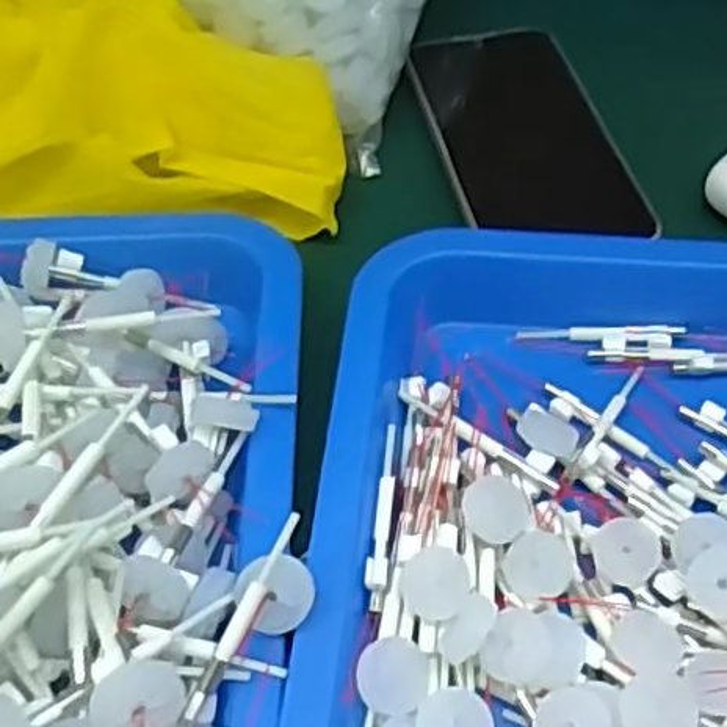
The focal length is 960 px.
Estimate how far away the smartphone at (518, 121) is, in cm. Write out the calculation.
Opposite edges: (414, 46), (660, 233)
Real size across the line of sight: about 13.8 cm
Size in the image = sqrt((660 - 414)^2 + (233 - 46)^2) = 309 px
Distance from the camera = focal length * real size / size in the image = 960 * 13.8 / 309 = 42.9 cm
